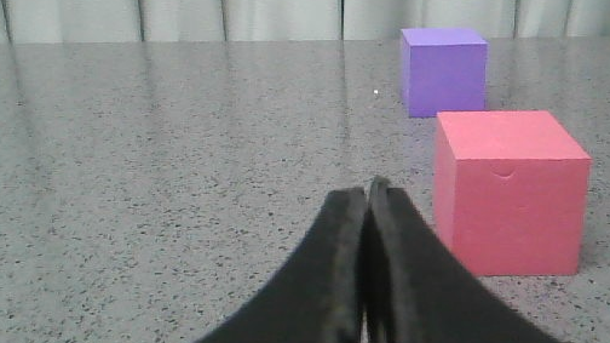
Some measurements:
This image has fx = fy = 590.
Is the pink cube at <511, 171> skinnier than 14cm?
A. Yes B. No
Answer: A
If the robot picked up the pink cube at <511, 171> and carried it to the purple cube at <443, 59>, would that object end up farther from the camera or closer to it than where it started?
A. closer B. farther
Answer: B
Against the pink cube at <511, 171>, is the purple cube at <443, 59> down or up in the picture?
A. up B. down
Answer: A
